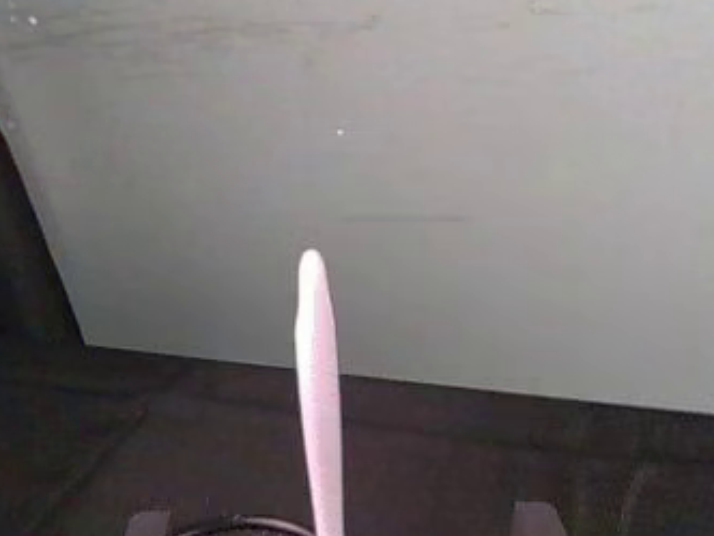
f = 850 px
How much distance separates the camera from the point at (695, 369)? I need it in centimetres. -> Estimated at 79.8 centimetres.
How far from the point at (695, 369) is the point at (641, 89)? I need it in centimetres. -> Around 27.2 centimetres.
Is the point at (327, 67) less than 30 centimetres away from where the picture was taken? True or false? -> false
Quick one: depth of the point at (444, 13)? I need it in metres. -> The point at (444, 13) sits about 0.703 metres away.
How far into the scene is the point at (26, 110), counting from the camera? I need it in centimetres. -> The depth is 92.7 centimetres.
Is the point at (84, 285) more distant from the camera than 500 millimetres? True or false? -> true
